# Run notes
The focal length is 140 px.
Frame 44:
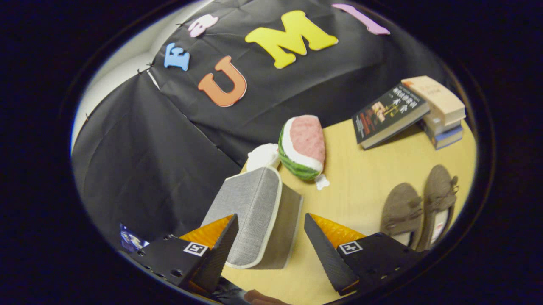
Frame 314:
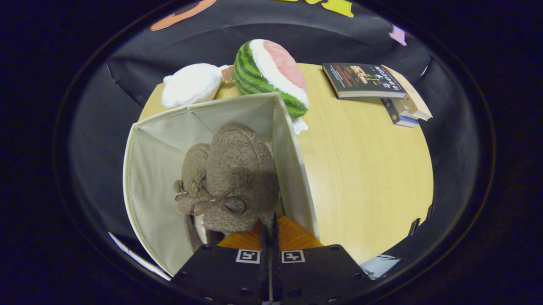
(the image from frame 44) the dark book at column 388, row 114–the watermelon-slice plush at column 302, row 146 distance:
0.299 m
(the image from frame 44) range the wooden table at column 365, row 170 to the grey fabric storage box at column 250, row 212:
0.318 m
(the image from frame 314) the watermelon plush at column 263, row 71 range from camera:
0.199 m
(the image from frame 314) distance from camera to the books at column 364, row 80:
0.291 m
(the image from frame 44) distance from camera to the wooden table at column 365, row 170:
0.321 m
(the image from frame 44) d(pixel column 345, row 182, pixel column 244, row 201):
0.267 m
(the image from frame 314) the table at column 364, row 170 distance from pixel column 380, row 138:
0.138 m
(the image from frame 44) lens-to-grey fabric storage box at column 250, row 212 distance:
0.219 m
